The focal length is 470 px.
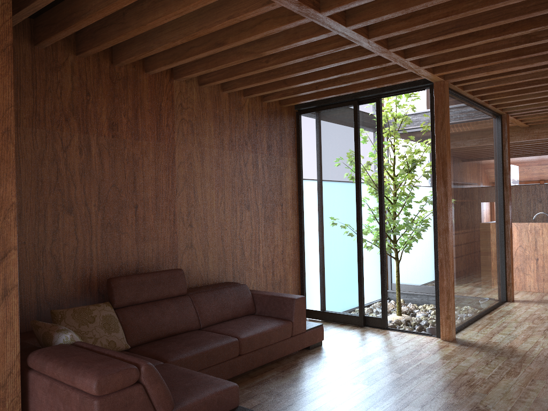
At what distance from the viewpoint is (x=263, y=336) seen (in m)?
3.52

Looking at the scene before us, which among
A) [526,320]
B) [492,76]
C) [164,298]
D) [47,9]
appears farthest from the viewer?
[526,320]

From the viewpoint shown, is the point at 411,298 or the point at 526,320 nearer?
the point at 526,320

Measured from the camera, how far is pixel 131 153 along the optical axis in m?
3.60

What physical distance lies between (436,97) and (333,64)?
3.79ft

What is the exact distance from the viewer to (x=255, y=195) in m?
4.67

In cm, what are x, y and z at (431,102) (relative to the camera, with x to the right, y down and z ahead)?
(135, -96, 430)

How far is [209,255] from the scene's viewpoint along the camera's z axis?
4.19 metres

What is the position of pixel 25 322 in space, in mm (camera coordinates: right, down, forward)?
(-1609, 722, 2985)

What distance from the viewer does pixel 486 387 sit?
10.1ft

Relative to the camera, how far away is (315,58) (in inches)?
146

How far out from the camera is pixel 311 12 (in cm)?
265

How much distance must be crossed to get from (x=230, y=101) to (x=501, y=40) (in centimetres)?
231

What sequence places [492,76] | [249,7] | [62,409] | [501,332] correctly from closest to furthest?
[62,409] → [249,7] → [492,76] → [501,332]

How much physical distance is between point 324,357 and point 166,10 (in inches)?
109

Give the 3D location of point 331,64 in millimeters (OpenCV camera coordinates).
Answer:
(380, -1098, 3623)

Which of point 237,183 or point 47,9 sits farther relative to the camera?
point 237,183

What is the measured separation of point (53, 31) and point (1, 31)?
826 millimetres

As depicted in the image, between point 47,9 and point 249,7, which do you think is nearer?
point 249,7

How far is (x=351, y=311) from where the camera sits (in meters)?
4.83

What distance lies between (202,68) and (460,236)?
289cm

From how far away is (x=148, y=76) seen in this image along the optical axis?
3.74 meters

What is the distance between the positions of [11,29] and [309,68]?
217cm
